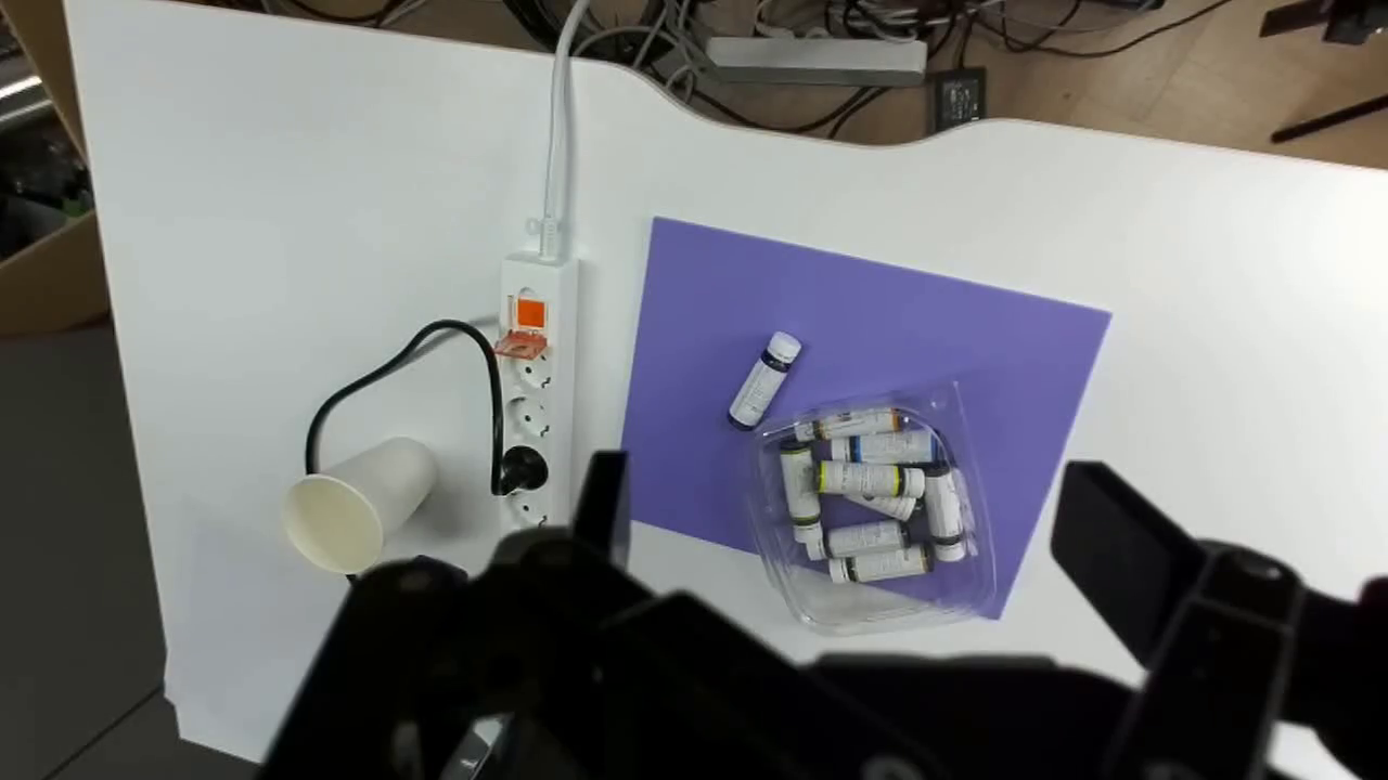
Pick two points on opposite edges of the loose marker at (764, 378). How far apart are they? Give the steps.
Real size: about 8.4 cm
Endpoints: (737, 427), (790, 335)
Size in pixels = sqrt((790 - 737)^2 + (427 - 335)^2) = 106 px
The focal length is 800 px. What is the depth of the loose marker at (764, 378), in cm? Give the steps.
Distance from the camera = focal length * real size / size in pixels = 800 * 8.4 / 106 = 63.4 cm
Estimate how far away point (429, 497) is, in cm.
73.5
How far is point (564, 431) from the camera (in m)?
0.664
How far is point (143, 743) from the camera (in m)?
1.172
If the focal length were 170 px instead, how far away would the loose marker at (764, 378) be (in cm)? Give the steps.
Distance from the camera = focal length * real size / size in pixels = 170 * 8.4 / 106 = 13.5 cm
